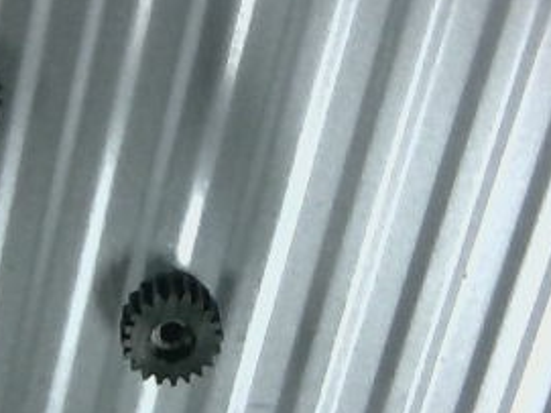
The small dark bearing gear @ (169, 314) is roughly 2 cm across.
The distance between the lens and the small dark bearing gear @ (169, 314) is 20 cm.
